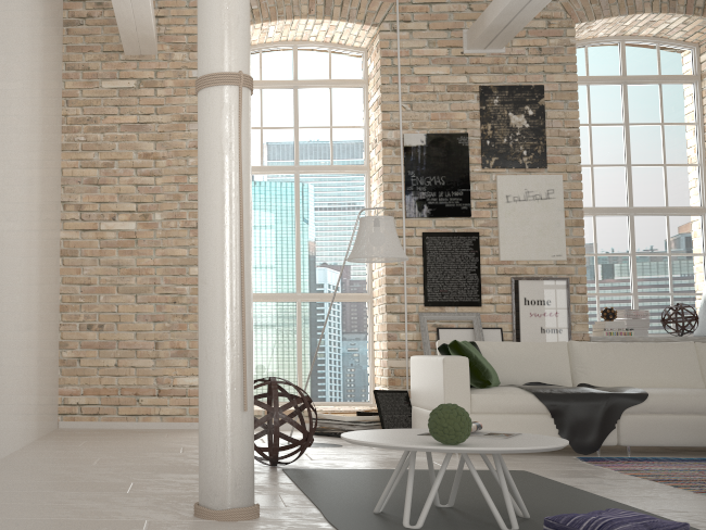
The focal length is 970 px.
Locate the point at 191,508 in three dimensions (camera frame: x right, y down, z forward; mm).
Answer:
(-710, 1090, 4291)

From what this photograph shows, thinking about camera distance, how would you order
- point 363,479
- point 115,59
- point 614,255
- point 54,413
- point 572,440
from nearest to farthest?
1. point 363,479
2. point 572,440
3. point 54,413
4. point 115,59
5. point 614,255

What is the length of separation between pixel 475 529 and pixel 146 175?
18.7 ft

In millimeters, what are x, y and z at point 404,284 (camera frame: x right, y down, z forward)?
(447, 171, 9112)

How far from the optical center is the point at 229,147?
417 centimetres

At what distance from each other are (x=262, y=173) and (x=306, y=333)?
5.42 feet

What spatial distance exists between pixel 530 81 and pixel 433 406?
12.0 ft

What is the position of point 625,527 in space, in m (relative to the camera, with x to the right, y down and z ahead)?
(0.89, 0.89, 3.57)

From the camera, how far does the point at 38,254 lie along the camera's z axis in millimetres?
7444

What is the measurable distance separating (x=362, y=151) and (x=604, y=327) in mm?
2749

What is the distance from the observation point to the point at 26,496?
14.6 ft

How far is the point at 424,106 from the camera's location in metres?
9.30

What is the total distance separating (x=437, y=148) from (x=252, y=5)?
217 cm

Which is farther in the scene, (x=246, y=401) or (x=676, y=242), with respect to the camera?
(x=676, y=242)

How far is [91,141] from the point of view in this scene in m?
8.79

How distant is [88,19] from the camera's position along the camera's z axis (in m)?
8.89

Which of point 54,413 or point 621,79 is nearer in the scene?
point 54,413

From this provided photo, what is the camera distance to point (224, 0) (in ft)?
13.9

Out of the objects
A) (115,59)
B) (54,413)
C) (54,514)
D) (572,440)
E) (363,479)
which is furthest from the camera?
(115,59)

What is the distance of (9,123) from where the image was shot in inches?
246

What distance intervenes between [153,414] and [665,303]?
199 inches

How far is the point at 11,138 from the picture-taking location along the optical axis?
6313 mm

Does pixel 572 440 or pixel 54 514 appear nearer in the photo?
pixel 54 514
